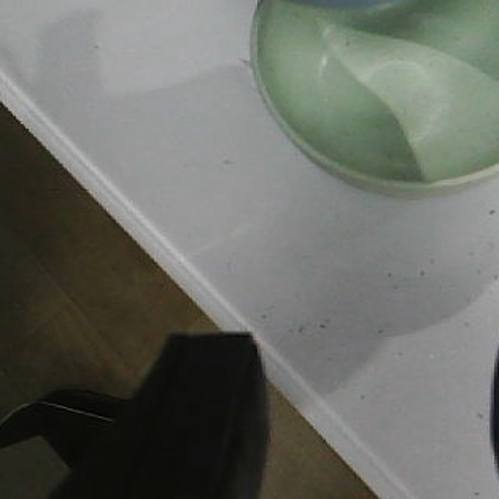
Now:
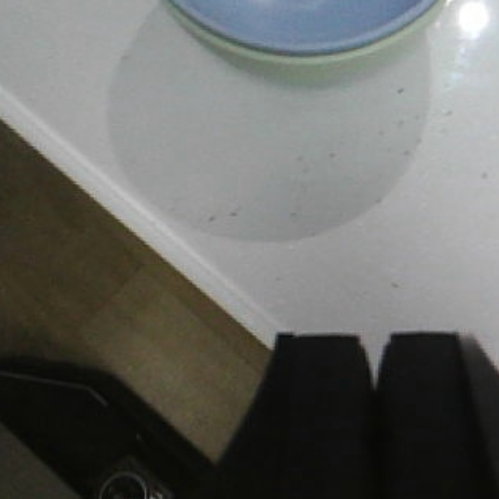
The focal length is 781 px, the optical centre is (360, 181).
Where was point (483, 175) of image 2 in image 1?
out of view
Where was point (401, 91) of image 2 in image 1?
[493, 213]
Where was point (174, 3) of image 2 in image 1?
[287, 133]
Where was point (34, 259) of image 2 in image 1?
[103, 295]
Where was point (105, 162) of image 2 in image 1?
[204, 265]
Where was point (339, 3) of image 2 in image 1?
[438, 126]
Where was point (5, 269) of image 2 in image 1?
[76, 303]
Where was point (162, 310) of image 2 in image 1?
hidden
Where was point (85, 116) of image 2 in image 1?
[188, 218]
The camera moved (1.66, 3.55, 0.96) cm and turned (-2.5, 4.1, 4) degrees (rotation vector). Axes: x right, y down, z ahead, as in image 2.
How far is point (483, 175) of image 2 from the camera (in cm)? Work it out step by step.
Same point in image 1: out of view, so can't triangulate
Estimated depth ≈ 33.4 cm
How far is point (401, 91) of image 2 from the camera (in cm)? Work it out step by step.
Same point in image 1: (493, 213)
Lens distortion: small
Without the rotation = (493, 213) rotated by (2.5, -4.1, -4) degrees = (437, 171)
Disparity in y = 171 − 91 = 80 px
Pixels from centre = 171 − 181 = -10 px
Depth = (focal length × move down − pixels from centre × move ahead) ÷ disparity = (781 × 3.55 − (-10) × 0.96) ÷ 80 = (2772.55 − (-9.6)) ÷ 80 = 2782.15 ÷ 80 = 34.8 cm
